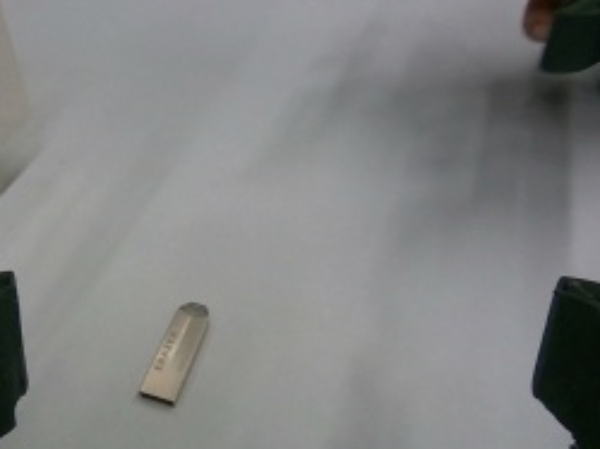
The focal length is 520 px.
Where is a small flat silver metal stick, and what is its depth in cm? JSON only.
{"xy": [174, 351], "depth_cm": 17.5}
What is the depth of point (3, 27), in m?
0.194
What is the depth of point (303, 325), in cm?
18.1
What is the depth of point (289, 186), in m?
0.229
